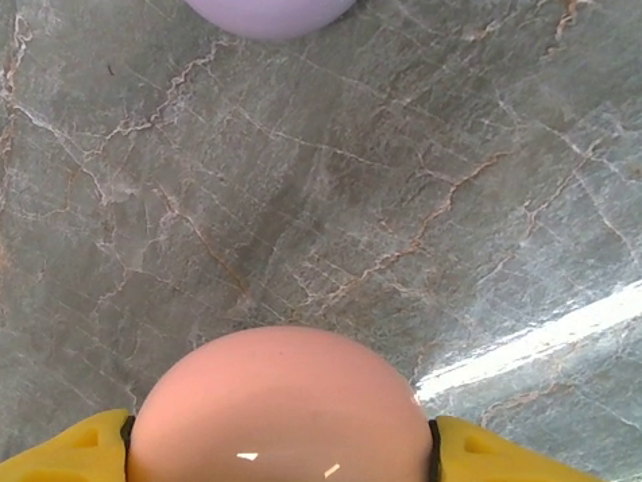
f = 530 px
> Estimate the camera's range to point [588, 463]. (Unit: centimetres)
about 14.9 centimetres
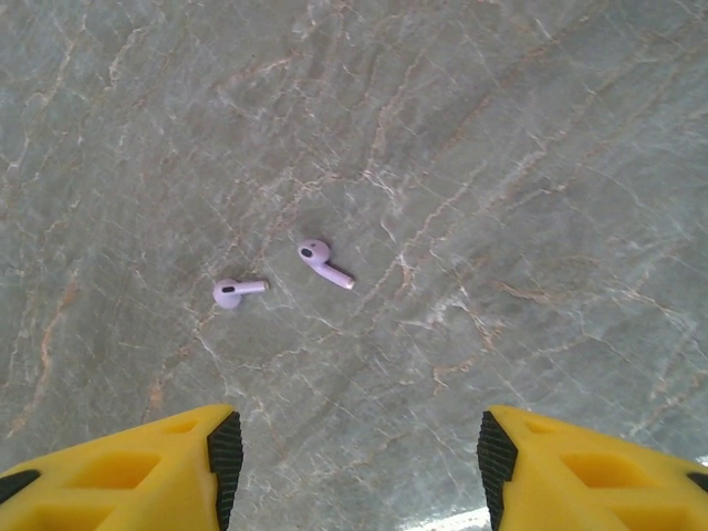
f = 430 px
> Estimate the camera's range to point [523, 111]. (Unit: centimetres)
about 17.9 centimetres
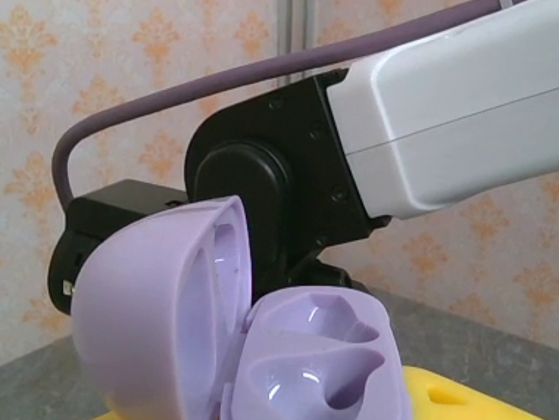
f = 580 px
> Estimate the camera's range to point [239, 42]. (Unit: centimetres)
about 68.5 centimetres
